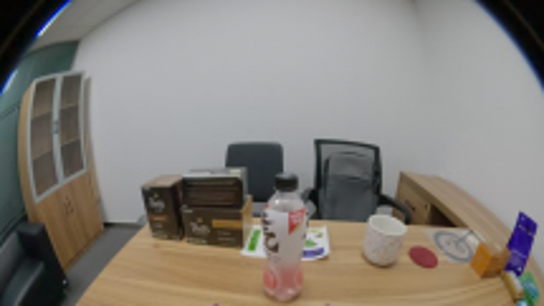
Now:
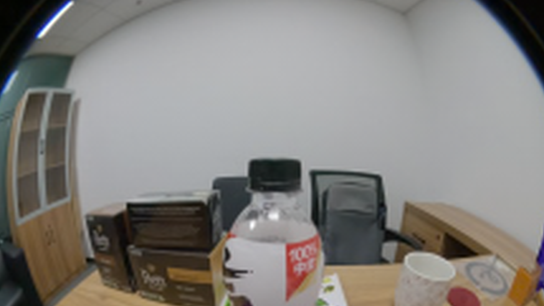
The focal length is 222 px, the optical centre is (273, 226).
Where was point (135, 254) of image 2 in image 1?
[187, 211]
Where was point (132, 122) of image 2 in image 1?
[147, 94]
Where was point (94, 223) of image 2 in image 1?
[151, 192]
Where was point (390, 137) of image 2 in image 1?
[392, 111]
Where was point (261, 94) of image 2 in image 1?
[271, 68]
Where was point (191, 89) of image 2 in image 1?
[204, 63]
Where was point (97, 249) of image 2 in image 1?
[152, 211]
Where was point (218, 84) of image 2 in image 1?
[230, 58]
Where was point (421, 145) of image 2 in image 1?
[421, 120]
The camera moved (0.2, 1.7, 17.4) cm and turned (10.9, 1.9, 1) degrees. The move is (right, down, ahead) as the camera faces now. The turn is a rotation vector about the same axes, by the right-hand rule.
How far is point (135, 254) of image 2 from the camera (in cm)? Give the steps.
Same point in image 1: (187, 211)
Lens distortion: too large to triangulate
Estimated depth: about 29.0 cm
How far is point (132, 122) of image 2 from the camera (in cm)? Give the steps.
Same point in image 1: (147, 94)
Lens distortion: too large to triangulate
Estimated depth: about 133.7 cm
